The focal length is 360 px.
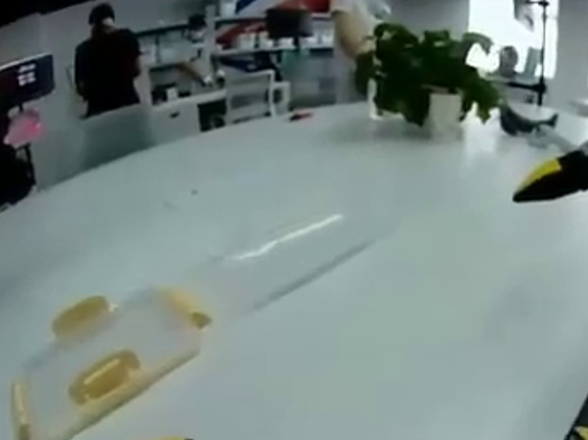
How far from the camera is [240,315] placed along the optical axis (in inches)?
11.84

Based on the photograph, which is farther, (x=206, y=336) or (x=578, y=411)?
(x=206, y=336)

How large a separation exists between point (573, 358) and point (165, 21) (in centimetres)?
537.4

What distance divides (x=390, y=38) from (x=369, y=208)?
548 mm

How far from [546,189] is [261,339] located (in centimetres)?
25.0

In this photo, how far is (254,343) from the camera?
268 mm

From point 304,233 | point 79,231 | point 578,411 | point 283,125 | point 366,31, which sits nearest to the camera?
point 578,411

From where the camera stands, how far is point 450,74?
2.373ft

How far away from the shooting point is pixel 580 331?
0.705 feet

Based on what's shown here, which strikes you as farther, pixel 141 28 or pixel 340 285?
pixel 141 28

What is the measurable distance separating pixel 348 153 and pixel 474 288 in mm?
473

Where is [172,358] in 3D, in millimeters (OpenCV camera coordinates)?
(-99, 101, 258)

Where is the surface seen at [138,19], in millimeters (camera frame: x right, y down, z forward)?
(-2267, -2727, 4088)

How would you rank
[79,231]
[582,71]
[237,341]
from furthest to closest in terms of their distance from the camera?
[582,71] > [79,231] > [237,341]

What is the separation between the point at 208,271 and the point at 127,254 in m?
0.144

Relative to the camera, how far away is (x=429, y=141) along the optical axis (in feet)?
2.599

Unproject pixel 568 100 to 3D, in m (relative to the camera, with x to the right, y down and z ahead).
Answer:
(3.796, -1.951, 3.997)

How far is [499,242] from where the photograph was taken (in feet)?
1.168

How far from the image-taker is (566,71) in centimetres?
388.4

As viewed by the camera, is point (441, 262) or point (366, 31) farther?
point (366, 31)

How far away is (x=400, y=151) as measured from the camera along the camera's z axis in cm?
71.7

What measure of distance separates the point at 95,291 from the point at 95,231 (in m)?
0.195

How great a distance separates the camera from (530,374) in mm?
193
